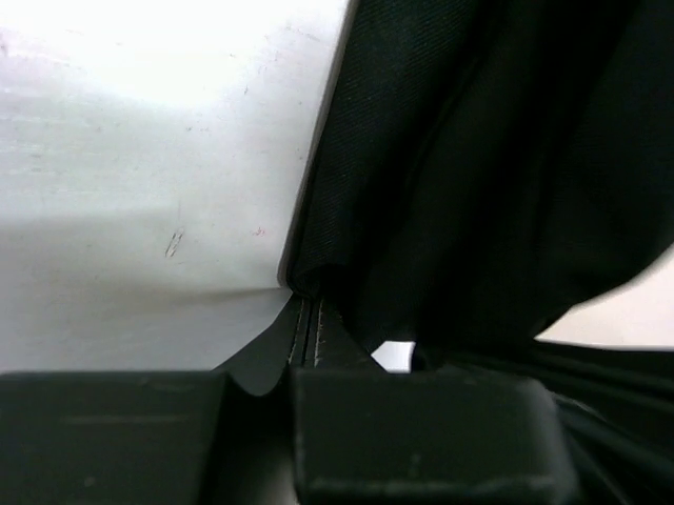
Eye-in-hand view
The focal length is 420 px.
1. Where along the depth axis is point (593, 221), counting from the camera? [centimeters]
It's roughly 12.2 cm from the lens.
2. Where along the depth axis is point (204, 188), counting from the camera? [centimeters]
It's roughly 9.3 cm from the lens.
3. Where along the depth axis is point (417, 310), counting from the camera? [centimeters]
It's roughly 16.2 cm from the lens.
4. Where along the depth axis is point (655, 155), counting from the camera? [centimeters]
It's roughly 10.6 cm from the lens.
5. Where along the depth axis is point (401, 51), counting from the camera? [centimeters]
It's roughly 10.5 cm from the lens.
